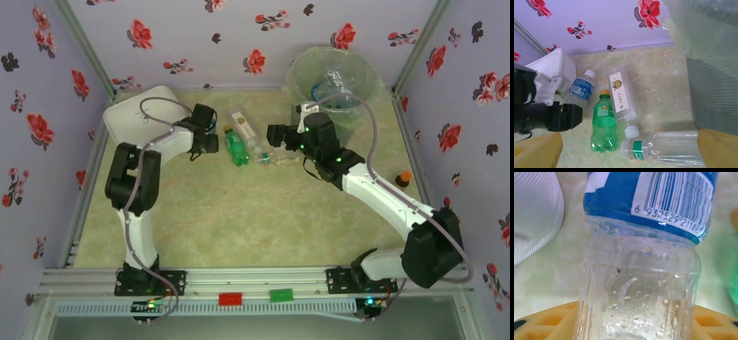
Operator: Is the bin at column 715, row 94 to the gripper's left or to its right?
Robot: right
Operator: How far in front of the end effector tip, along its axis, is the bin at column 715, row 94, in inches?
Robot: 2.1
